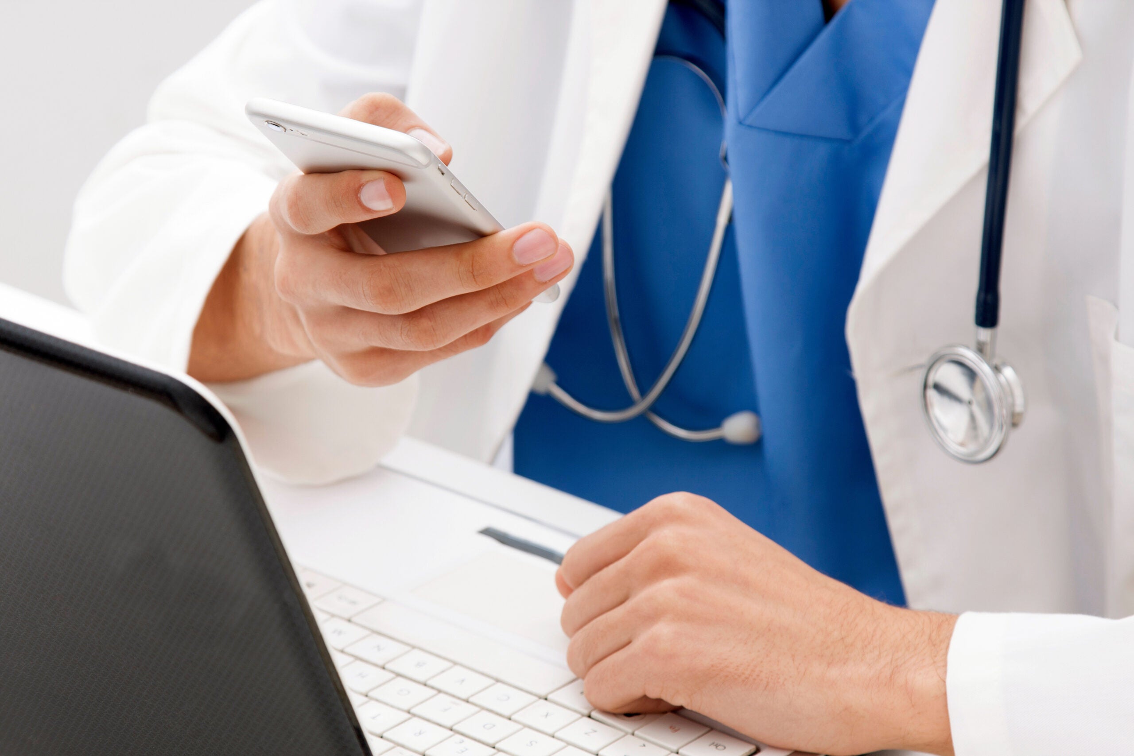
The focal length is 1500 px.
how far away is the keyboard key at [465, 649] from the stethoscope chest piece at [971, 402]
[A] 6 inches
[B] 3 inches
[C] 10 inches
C
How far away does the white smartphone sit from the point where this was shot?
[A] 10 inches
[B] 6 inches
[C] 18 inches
C
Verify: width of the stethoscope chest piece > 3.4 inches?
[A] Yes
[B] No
B
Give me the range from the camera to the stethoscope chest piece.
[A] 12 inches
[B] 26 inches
B
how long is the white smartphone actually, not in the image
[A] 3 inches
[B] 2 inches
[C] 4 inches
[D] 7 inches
C
